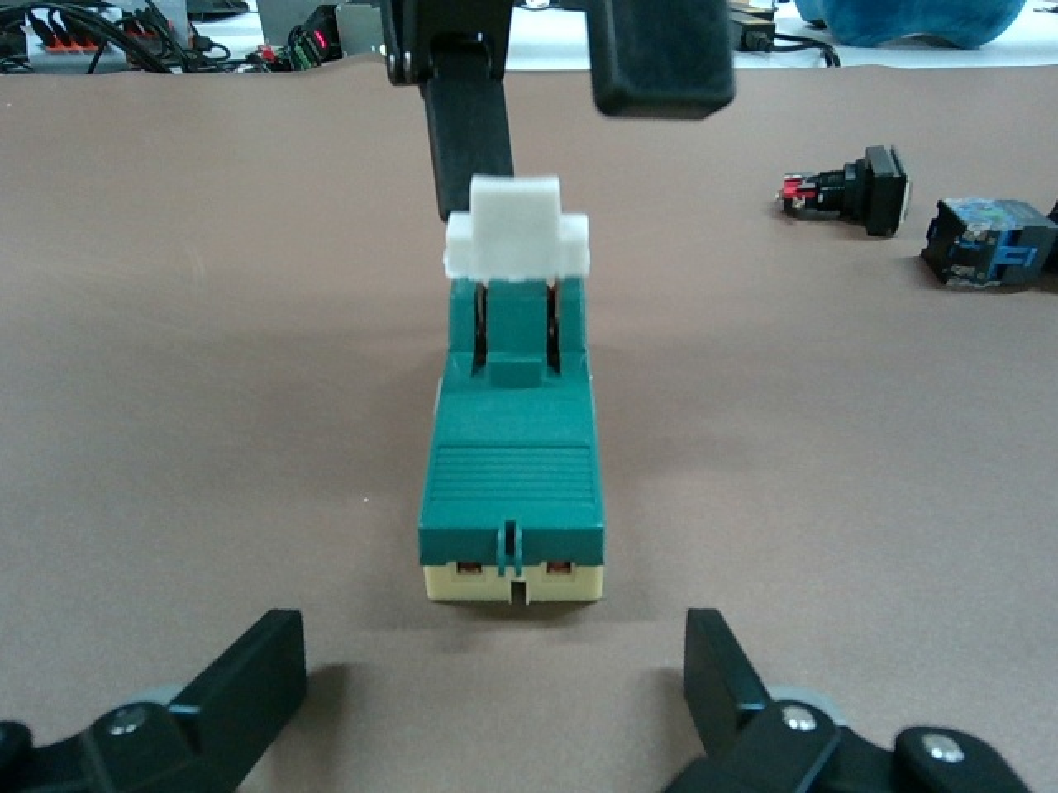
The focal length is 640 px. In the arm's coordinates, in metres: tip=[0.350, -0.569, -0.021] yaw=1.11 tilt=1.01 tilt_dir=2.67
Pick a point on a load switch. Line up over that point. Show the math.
Load switch: pixel (513, 479)
Where the gripper would land: (493, 645)
Error right in the picture ≈ 0.005 m
Error up in the picture ≈ 0.021 m
Picture right, in the arm's axes = (cos(yaw), sin(yaw)) = (cos(1.11), sin(1.11)) = (0.445, 0.896)
Picture up, in the arm's axes = (-sin(yaw), cos(yaw)) = (-0.896, 0.445)
Move = error right · picture right + error up · picture up = 0.005 · (0.445, 0.896) + 0.021 · (-0.896, 0.445) = (-0.017, 0.014) m
Target = tip + move = (0.350, -0.569) + (-0.017, 0.014) = (0.333, -0.555) m
Distance to move = √((-0.017)² + 0.014²) = 0.022 m
Lined up before the move (within 0.02 m)? 0.022 ≥ 0.02, so no
